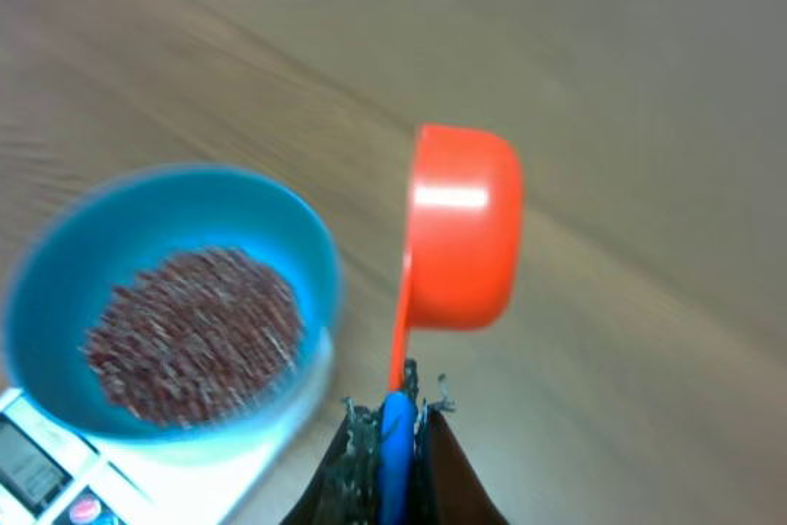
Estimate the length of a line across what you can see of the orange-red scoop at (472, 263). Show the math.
True span ≈ 2.9 cm
Edge pixels: (404, 256), (515, 268)
Span in pixels = √((515 - 404)² + (268 - 256)²) = 112 px
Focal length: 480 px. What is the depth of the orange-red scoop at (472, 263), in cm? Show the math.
Depth = focal length · true span / span in pixels = 480 · 2.9 / 112 = 12.4 cm
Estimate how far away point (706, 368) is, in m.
0.38
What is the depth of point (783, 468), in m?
0.34
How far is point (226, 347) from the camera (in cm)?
28.7
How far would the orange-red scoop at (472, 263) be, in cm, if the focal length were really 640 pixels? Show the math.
Depth = focal length · true span / span in pixels = 640 · 2.9 / 112 = 16.6 cm
